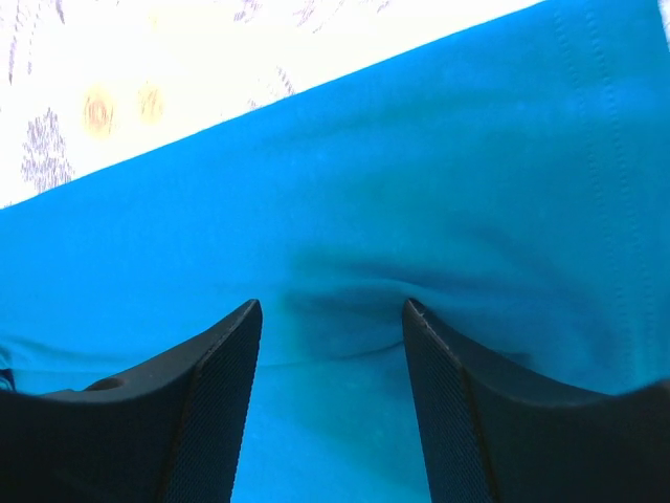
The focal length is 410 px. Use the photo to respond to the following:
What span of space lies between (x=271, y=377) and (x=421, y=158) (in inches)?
4.40

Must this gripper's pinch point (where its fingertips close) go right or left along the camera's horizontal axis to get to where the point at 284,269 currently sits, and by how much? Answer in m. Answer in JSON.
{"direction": "left", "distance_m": 0.020}

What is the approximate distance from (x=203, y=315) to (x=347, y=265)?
8.0cm

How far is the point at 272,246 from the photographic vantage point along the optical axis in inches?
6.74

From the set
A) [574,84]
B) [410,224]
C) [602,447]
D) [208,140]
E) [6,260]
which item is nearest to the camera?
[602,447]

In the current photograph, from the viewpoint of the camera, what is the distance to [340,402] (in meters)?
0.17

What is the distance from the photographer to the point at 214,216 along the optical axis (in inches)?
7.22

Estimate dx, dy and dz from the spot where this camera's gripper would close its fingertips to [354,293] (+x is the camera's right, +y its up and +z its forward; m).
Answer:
(0.009, 0.005, 0.009)

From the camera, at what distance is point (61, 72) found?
0.23 meters

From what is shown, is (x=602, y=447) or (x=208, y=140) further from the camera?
(x=208, y=140)

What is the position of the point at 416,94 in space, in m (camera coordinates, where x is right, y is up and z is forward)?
(0.027, 0.054, 0.137)

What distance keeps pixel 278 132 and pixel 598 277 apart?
4.81 inches

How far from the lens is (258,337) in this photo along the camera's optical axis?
0.467ft

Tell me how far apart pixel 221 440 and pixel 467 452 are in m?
0.06

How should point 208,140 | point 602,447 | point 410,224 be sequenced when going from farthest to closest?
point 208,140 → point 410,224 → point 602,447

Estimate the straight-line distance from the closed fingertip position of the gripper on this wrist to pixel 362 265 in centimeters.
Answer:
2.0

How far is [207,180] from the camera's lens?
0.18m

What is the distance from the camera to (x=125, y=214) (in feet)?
0.69

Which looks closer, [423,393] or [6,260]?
[423,393]

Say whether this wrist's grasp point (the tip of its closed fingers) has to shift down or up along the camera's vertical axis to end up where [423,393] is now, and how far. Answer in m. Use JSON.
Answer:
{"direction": "down", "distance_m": 0.021}

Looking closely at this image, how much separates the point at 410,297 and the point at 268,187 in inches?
2.85

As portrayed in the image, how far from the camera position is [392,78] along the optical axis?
13.9 centimetres

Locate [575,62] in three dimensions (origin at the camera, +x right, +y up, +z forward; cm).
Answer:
(6.9, 5.6, 11.7)

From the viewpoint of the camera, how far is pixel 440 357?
9.9 cm

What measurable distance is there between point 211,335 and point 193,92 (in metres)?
0.13

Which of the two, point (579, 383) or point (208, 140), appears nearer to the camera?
point (579, 383)

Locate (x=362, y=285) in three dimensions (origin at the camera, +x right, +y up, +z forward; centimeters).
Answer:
(1.0, -1.1, 15.6)
